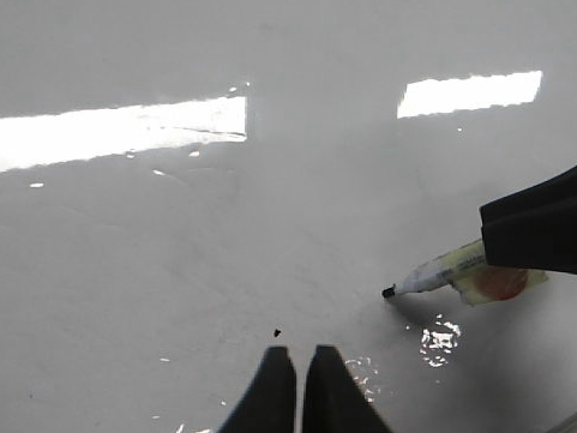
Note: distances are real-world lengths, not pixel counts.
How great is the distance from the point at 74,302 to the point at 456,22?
1.105ft

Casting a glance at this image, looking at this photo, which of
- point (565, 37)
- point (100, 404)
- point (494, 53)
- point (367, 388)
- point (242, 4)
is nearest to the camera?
point (100, 404)

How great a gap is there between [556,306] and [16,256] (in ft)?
1.076

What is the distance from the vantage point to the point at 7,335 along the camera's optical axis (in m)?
0.236

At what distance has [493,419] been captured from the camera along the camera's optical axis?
1.099 feet

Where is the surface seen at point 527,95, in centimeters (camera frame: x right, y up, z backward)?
(18.4, 9.3, -45.3)

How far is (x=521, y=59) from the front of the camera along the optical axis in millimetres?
464

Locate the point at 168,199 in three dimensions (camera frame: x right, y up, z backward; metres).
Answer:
(-0.057, 0.008, -0.285)

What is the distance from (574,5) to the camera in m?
0.532

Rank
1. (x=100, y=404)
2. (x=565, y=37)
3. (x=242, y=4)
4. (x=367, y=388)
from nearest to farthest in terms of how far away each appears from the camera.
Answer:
(x=100, y=404) < (x=367, y=388) < (x=242, y=4) < (x=565, y=37)

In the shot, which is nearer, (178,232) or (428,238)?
(178,232)

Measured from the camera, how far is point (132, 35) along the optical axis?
30.4 centimetres

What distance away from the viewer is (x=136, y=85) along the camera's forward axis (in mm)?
296

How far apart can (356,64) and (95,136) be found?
0.175 meters

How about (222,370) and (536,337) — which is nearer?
(222,370)

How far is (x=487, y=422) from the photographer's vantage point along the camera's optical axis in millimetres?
333

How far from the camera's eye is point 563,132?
46.1cm

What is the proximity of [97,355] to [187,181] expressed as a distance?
0.302ft

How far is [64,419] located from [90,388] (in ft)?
0.048

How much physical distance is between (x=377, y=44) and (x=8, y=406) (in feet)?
0.968

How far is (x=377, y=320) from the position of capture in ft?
1.045

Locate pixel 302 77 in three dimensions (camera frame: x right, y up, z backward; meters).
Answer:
(0.009, 0.082, -0.350)

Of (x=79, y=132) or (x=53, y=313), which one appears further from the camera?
(x=79, y=132)
